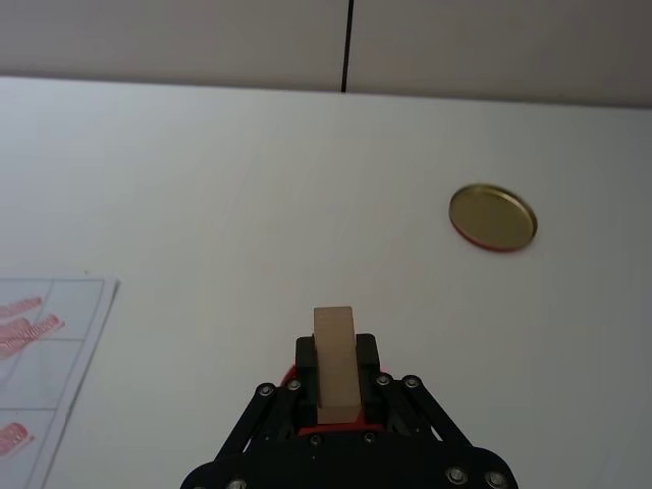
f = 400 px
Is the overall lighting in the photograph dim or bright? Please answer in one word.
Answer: Dim
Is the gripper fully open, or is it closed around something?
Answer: Closed around an object
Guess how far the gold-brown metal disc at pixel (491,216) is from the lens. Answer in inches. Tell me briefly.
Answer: That's 11.4 inches.
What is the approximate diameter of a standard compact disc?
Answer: A standard compact disc is approximately 12 centimetres in diameter.
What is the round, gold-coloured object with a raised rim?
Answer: It appears to be a metal jar lid lying with its inner side facing up.
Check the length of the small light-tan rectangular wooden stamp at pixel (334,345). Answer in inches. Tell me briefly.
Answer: 1.8 inches, roughly.
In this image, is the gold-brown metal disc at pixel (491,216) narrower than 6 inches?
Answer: Yes
